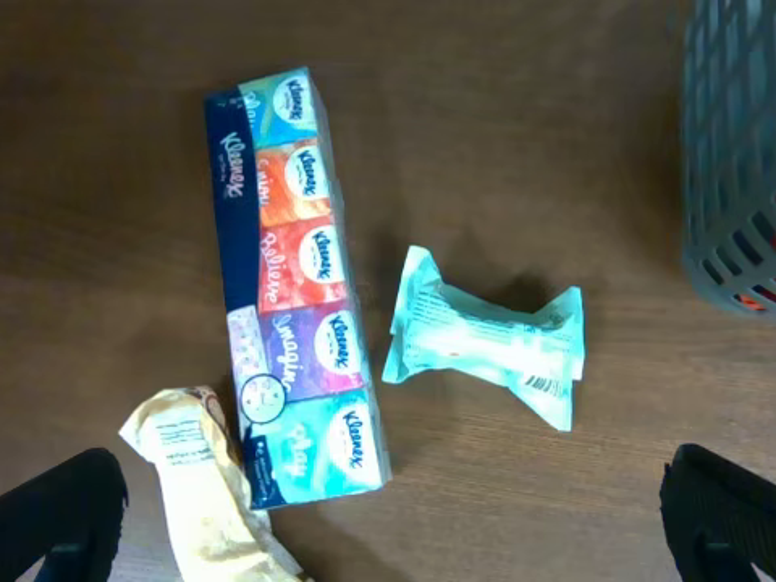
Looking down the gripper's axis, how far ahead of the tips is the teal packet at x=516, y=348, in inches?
7.0

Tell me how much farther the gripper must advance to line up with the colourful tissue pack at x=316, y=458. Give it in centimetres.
14.0

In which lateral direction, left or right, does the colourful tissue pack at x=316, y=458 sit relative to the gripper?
left

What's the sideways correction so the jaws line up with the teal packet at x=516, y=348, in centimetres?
right by 6.0

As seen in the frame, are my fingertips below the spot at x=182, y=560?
no

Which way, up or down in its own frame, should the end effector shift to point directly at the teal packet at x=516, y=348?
down

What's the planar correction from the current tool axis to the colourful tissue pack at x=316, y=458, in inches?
left by 1.9; down by 5.1

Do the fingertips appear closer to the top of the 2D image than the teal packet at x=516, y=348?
no

